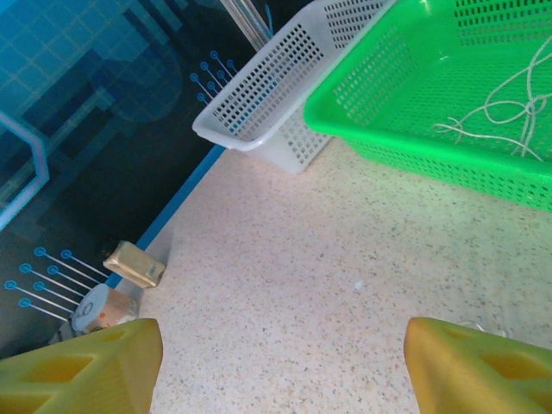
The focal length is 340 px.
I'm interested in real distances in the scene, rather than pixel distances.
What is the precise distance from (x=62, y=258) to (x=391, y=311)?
62.0cm

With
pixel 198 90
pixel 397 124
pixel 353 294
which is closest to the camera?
pixel 353 294

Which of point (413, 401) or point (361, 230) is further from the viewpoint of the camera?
point (361, 230)

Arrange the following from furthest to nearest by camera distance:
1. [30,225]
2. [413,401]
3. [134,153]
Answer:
1. [134,153]
2. [30,225]
3. [413,401]

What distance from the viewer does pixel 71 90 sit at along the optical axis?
60.3 cm

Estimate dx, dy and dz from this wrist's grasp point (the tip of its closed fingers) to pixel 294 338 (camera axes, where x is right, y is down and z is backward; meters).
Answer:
(0.016, 0.095, -0.249)

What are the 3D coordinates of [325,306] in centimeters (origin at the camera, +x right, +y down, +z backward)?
(4.9, 9.8, -34.4)

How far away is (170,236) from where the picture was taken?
0.63 metres

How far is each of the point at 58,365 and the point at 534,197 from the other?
11.98 inches

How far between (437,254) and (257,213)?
272 mm

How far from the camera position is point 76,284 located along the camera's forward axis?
668mm

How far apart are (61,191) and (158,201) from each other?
0.18 m

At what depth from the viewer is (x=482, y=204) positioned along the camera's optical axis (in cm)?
31.1

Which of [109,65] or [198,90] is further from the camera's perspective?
[198,90]

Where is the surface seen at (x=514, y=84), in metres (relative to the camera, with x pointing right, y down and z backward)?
(0.261, -0.139, -0.367)

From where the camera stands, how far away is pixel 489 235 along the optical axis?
0.955 ft

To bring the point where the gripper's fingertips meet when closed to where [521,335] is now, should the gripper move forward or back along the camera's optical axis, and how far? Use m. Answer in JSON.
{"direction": "forward", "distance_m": 0.143}

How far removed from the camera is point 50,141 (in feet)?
1.96

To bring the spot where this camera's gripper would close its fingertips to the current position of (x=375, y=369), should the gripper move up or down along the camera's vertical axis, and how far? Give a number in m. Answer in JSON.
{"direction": "down", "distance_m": 0.097}

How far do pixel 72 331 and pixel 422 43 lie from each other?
75.7 cm

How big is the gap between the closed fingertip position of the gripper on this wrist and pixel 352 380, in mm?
229

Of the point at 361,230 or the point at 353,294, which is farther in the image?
the point at 361,230

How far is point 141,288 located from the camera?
576mm

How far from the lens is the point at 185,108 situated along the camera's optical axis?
0.74 meters

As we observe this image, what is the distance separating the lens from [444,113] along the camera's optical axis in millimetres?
402

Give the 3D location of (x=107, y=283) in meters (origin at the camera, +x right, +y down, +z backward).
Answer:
(-0.350, 0.150, -0.692)

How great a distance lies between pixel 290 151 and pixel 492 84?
0.25 meters
